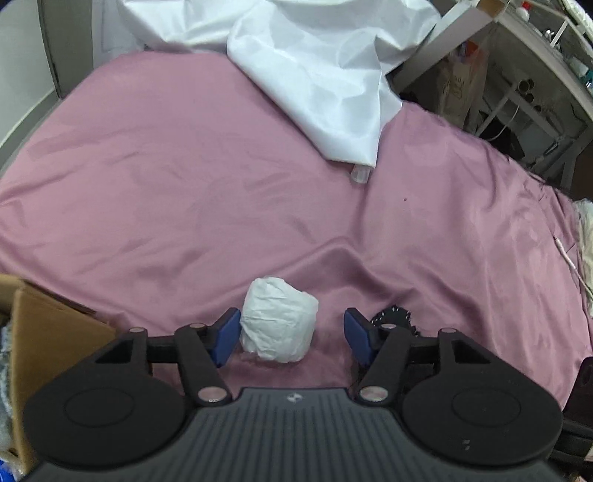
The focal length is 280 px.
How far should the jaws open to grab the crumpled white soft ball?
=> approx. 4.4 cm
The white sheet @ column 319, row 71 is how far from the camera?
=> approx. 32.0 cm
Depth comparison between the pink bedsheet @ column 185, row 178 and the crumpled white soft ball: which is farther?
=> the pink bedsheet
